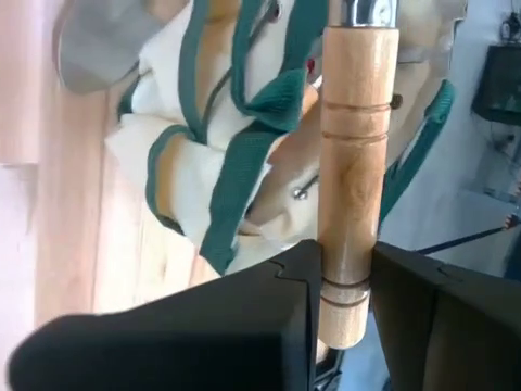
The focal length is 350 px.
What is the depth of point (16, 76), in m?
0.19
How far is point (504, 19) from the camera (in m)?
2.63
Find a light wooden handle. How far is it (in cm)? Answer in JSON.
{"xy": [360, 49], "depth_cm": 7.0}
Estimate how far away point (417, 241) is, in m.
2.73
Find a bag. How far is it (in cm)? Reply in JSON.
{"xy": [211, 125], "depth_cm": 15.7}
